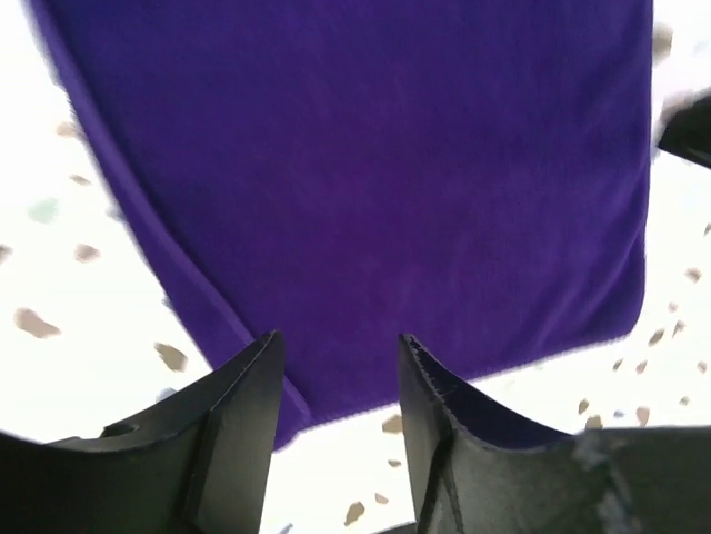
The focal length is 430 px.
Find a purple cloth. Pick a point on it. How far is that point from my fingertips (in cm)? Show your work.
Where the fingertips would meet: at (338, 342), depth ≈ 14.8 cm
Purple cloth: at (347, 175), depth ≈ 21.4 cm
Ahead = object depth - fingertip depth = 21.4 - 14.8 = 6.6 cm
Right of the fingertips ≈ 0.1 cm
Down from the fingertips ≈ -7.1 cm
Straight-line distance = √(ahead² + right² + down²) = √(6.6² + 0.1² + (-7.1)²) = 9.7 cm
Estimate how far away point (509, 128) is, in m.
0.225
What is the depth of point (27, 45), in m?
0.174
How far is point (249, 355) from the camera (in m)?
0.118
